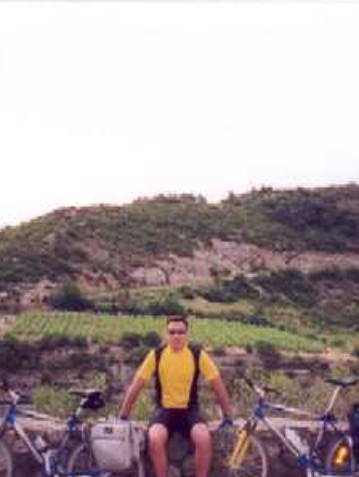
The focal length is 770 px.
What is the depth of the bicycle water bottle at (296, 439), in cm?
577.3
